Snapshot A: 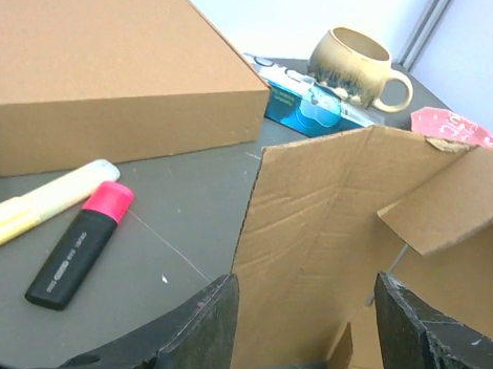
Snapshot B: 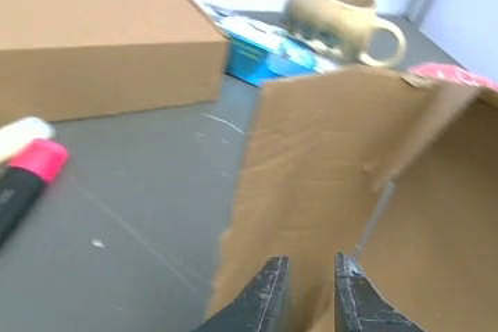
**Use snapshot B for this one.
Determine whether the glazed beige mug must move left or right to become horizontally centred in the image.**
left

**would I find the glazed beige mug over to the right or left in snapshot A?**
right

